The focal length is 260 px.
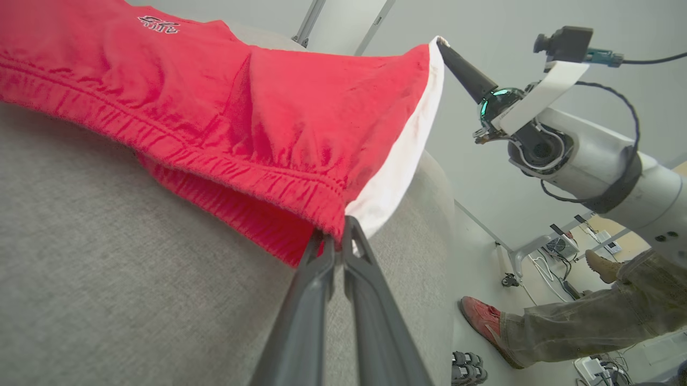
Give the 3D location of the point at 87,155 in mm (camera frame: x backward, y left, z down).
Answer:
(-148, 151, -29)

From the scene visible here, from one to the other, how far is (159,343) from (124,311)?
21 millimetres

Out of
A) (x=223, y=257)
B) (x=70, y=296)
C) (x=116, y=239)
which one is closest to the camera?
(x=70, y=296)

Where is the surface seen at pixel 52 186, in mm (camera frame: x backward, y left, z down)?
(-126, 148, -9)

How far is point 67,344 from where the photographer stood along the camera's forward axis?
0.305ft

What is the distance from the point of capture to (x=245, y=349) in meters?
0.133

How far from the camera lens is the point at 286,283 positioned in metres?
0.173

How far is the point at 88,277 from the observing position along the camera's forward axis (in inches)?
4.35

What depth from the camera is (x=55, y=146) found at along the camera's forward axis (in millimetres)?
140

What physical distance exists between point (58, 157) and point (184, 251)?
0.087m

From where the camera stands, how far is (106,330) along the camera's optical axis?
103mm

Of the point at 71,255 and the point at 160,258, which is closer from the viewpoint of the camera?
the point at 71,255

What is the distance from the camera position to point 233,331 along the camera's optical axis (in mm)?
134

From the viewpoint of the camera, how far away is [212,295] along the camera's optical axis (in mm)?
139

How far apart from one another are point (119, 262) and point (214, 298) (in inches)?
1.88

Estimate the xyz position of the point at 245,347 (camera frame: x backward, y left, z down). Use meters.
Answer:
(-0.134, 0.051, 0.073)

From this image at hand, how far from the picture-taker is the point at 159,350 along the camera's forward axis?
0.110 metres

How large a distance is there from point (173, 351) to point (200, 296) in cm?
2.8

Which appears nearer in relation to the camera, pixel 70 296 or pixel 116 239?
pixel 70 296

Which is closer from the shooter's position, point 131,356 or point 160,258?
point 131,356

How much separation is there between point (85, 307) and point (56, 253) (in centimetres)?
2.9

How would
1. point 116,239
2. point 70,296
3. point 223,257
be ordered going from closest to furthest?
point 70,296, point 116,239, point 223,257

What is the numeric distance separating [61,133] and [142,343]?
0.449ft
